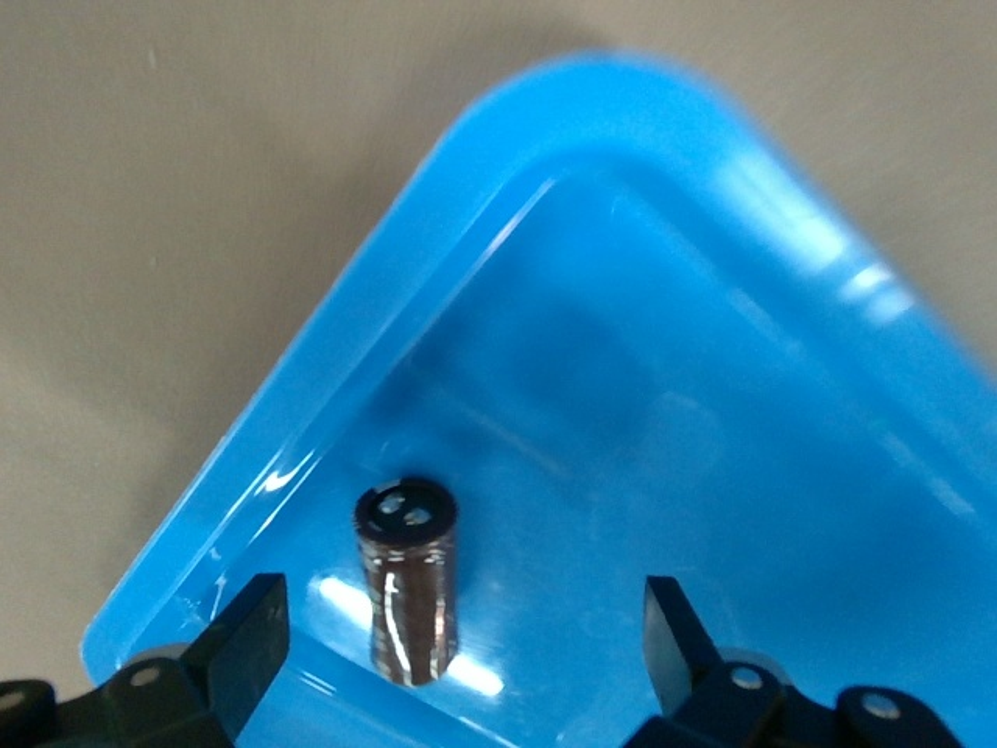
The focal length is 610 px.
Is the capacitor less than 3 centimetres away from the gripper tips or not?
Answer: Yes.
